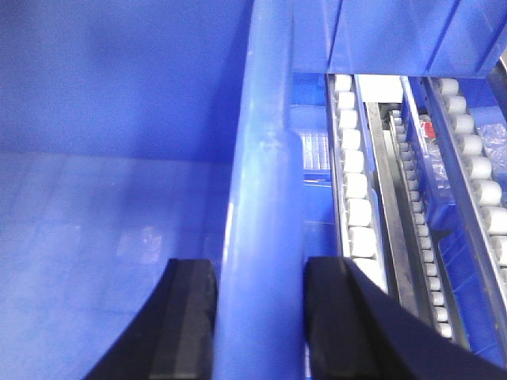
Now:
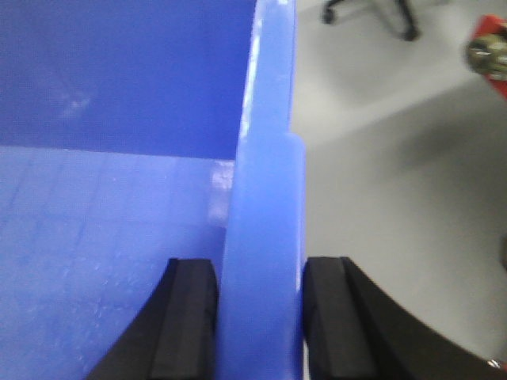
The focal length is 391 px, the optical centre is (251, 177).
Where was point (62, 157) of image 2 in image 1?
[60, 159]
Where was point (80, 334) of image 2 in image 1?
[78, 336]
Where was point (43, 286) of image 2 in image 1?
[41, 288]
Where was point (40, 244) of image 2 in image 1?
[38, 246]
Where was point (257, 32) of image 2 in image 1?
[253, 34]
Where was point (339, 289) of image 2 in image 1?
on the gripper
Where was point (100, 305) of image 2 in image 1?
[98, 306]
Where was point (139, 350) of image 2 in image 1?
on the gripper
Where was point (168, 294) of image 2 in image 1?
on the gripper
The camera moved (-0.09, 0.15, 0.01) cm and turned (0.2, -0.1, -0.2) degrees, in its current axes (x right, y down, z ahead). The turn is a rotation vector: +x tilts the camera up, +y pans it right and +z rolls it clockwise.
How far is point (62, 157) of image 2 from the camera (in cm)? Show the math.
In image 1: (60, 159)
Lens distortion: small
Without the rotation = (60, 159) rotated by (-0.2, 0.1, 0.2) degrees = (61, 160)
Disparity in y = 160 - 157 = 3 px, too small to triangulate
Depth ≈ 32.9 cm
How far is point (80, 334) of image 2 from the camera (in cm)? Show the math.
In image 1: (78, 336)
Lens distortion: small
Without the rotation = (78, 336) rotated by (-0.2, 0.1, 0.2) degrees = (78, 337)
Disparity in y = 337 - 334 = 3 px, too small to triangulate
Depth ≈ 25.8 cm
